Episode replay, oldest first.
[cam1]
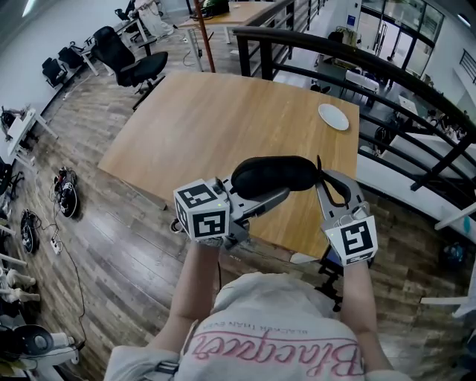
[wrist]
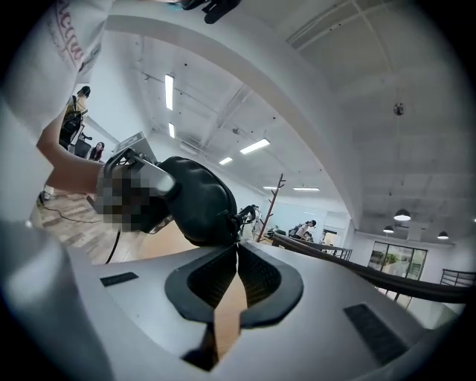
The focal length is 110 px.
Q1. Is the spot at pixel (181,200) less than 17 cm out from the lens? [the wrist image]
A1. yes

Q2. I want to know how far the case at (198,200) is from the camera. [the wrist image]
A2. 10.4 cm

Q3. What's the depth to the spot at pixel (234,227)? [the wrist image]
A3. 9.6 cm

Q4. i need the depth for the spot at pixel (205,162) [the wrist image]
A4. 449.0 cm

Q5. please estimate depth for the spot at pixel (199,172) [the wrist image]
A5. 12.1 cm

